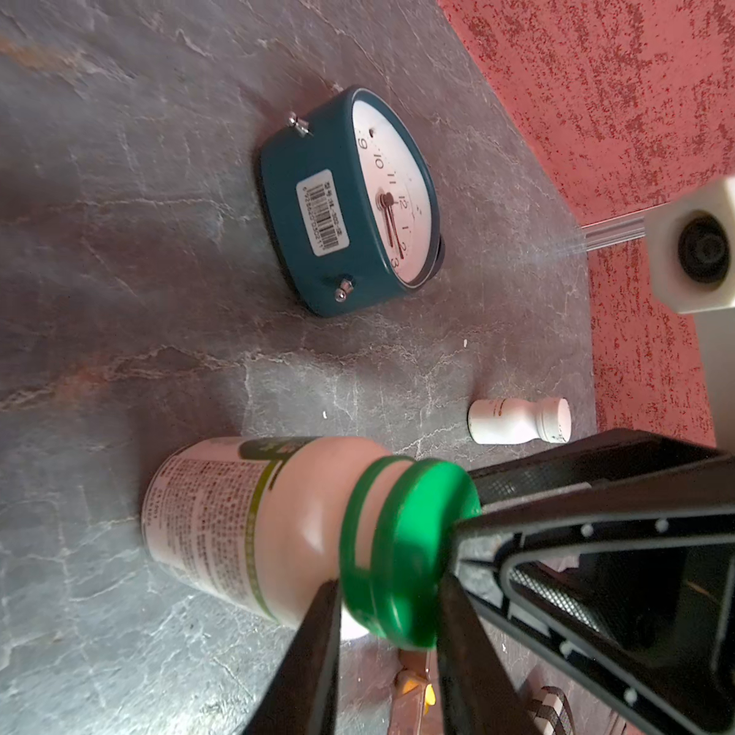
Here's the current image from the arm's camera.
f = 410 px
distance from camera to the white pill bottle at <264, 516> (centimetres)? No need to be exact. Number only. 11
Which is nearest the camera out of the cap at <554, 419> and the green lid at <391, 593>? green lid
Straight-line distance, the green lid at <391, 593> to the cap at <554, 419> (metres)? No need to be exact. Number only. 0.24
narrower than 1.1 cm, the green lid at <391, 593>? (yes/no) No
